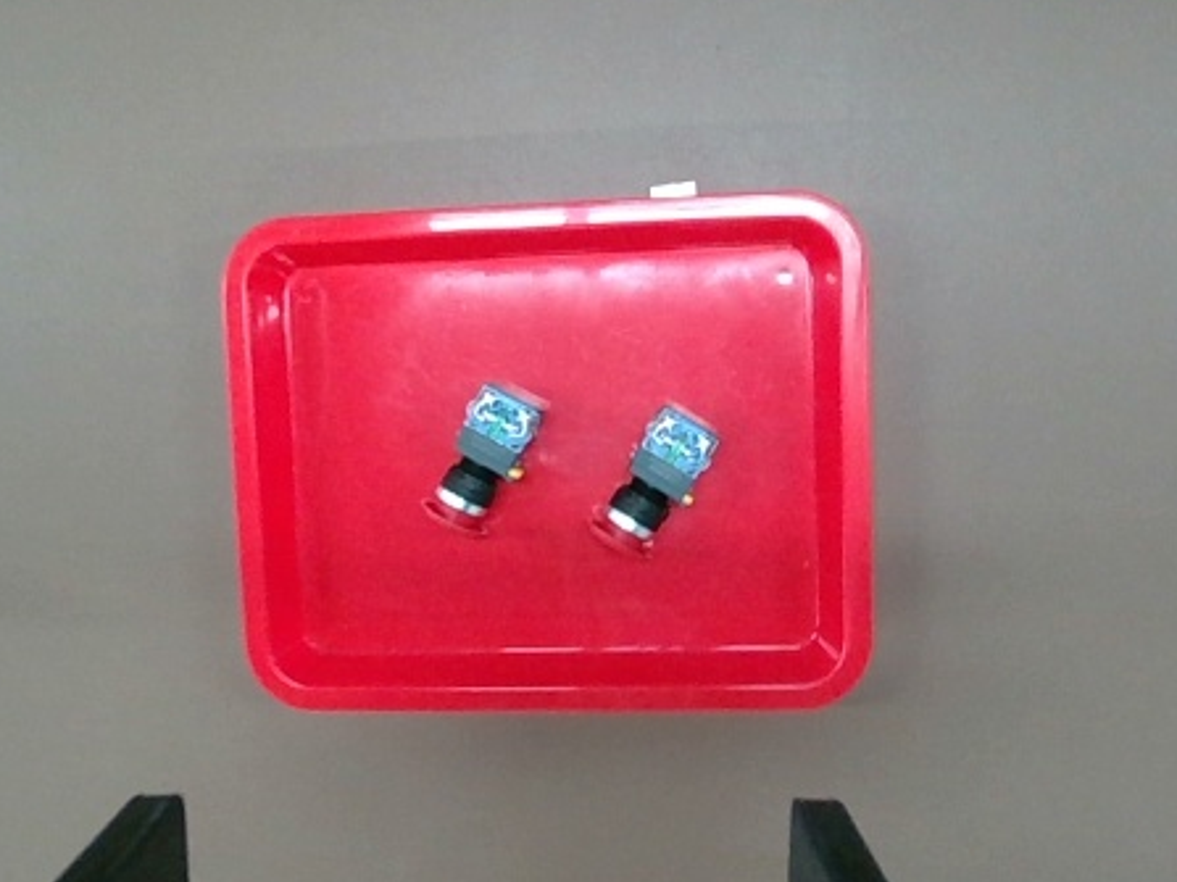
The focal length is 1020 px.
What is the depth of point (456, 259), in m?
0.552
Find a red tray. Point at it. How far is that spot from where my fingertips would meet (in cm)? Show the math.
Where the fingertips would meet: at (491, 821), depth ≈ 16.4 cm
Red tray: at (720, 306), depth ≈ 54.2 cm
Forward = object depth − fingertip depth = 54.2 − 16.4 = 37.8 cm
Right of the fingertips ≈ 9.7 cm
Down from the fingertips ≈ -13.0 cm
Total distance = √(forward² + right² + down²) = √(37.8² + 9.7² + (-13.0)²) = 41.1 cm
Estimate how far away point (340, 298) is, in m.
0.561
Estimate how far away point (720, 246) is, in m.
0.538
